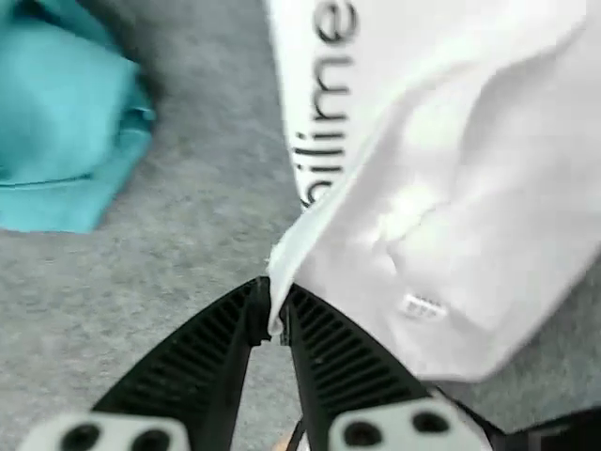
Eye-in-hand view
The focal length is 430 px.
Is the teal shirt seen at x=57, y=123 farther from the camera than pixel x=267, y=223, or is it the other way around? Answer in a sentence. My answer is pixel x=267, y=223.
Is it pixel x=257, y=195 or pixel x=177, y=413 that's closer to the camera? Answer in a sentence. Pixel x=177, y=413 is closer.
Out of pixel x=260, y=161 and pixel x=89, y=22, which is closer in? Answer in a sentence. It looks like pixel x=89, y=22 is nearer.
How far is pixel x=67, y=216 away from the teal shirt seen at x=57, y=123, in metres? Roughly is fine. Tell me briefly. 0.04 m
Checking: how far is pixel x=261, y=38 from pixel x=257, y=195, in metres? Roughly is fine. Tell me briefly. roughly 0.07 m
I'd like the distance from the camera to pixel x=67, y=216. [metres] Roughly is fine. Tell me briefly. Roughly 0.17 m.
